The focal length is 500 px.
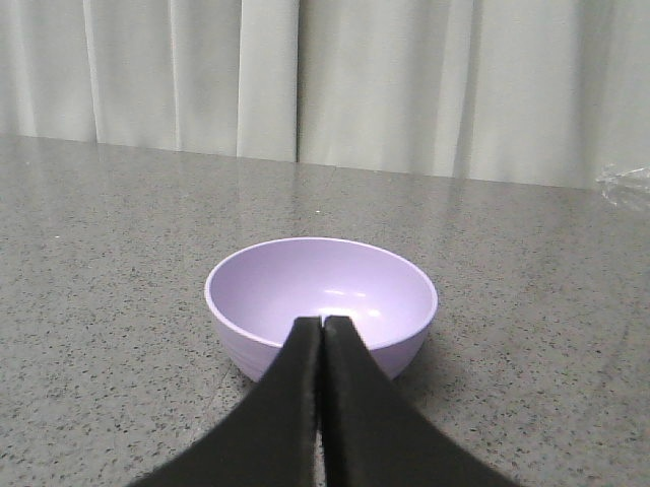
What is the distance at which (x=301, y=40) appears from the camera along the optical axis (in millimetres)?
722

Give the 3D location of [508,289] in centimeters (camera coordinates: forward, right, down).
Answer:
(42.6, 15.8, 5.2)

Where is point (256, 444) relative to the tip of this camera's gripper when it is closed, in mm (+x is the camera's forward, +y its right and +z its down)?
(-53, -9, -1)

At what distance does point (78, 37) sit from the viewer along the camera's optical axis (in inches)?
30.15

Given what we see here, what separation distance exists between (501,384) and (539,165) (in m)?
0.500

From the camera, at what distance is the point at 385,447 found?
0.220ft

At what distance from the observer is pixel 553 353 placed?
342 millimetres

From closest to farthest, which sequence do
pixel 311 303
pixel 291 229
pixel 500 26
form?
1. pixel 311 303
2. pixel 291 229
3. pixel 500 26

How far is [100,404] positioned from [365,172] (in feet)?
1.737

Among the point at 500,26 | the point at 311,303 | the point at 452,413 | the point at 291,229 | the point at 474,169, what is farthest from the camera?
the point at 474,169

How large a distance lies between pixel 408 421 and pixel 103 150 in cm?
79.1

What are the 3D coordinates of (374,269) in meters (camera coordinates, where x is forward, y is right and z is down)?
(0.345, 0.036, 0.028)

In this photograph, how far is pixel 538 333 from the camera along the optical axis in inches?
14.37

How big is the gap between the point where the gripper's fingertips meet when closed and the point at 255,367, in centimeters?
14.5

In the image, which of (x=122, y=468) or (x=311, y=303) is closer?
(x=122, y=468)

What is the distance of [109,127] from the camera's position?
80.3 centimetres

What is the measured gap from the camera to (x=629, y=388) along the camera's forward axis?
0.313 meters

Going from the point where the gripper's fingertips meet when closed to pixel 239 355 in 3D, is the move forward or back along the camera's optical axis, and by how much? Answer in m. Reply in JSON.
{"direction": "forward", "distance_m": 0.141}

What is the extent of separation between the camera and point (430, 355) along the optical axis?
332 mm

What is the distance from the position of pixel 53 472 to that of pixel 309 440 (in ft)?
0.731

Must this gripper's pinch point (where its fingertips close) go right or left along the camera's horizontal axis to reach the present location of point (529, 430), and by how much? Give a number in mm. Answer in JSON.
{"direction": "right", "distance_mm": 113}

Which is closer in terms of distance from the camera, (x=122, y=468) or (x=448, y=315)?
(x=122, y=468)

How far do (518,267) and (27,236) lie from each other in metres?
0.457

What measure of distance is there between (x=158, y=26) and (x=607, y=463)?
75.4cm

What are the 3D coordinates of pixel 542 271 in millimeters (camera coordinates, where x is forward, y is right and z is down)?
(461, 202, 39)

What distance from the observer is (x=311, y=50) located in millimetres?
727

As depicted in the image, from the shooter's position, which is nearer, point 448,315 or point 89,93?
point 448,315
